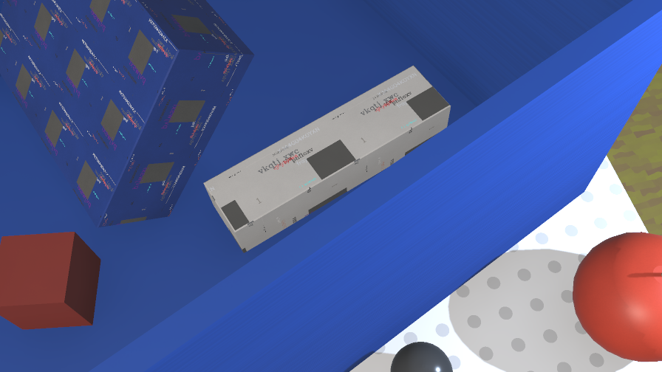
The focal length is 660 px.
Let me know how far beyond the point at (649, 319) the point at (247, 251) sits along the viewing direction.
roughly 10.4 centimetres
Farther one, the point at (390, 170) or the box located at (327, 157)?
the box located at (327, 157)
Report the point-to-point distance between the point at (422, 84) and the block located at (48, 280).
roughly 30.0 centimetres
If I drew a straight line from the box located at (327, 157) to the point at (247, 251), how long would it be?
roughly 9.1 centimetres
